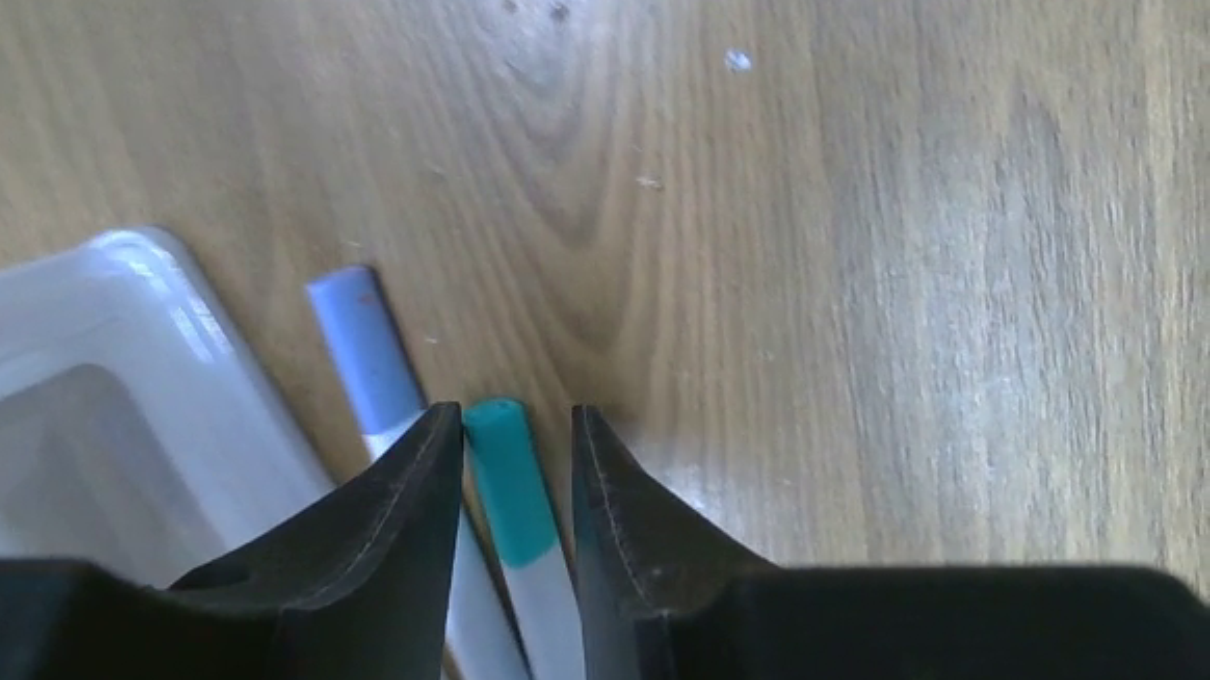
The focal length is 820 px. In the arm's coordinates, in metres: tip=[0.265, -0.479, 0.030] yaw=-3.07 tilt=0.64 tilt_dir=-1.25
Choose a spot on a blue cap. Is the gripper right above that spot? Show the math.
Blue cap: pixel (352, 315)
Going straight down, the gripper lands at: (520, 413)
Error right in the image ≈ -0.030 m
Error up in the image ≈ 0.019 m
Image right, in the arm's axes = (cos(yaw), sin(yaw)) = (cos(-3.07), sin(-3.07)) = (-0.997, -0.072)
Image up, in the arm's axes = (-sin(yaw), cos(yaw)) = (0.072, -0.997)
Move = error right × image right + error up × image up = -0.030 × (-0.997, -0.072) + 0.019 × (0.072, -0.997) = (0.031, -0.017) m
Target = tip + move = (0.265, -0.479) + (0.031, -0.017) = (0.296, -0.496) m
Distance to move = √(0.031² + (-0.017)²) = 0.035 m
Lined up (within 0.02 m)? 0.035 ≥ 0.02, so no
